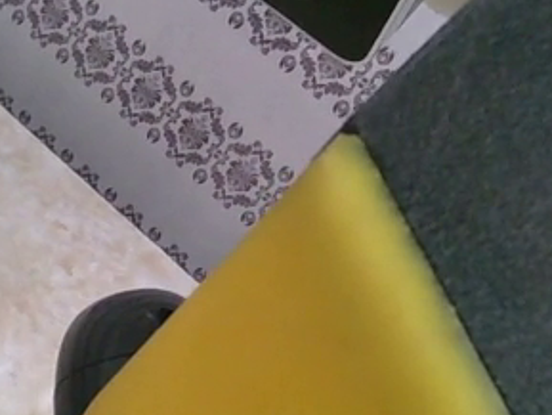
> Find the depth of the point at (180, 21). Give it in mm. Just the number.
675
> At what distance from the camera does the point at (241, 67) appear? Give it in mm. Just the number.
671
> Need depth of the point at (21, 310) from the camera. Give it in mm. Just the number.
479
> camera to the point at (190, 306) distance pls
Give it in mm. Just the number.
65
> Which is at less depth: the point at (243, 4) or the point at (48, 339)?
point at (48, 339)
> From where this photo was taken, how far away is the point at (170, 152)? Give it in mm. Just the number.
708
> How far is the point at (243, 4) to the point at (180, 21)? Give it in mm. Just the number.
60
